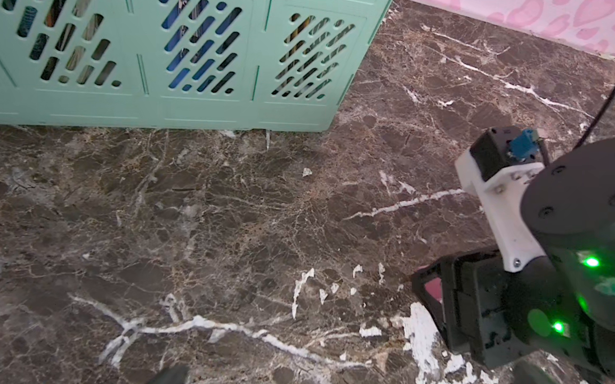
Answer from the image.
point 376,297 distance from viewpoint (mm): 325
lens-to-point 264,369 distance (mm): 283
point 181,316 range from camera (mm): 285
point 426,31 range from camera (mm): 491
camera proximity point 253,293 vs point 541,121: point 253,293
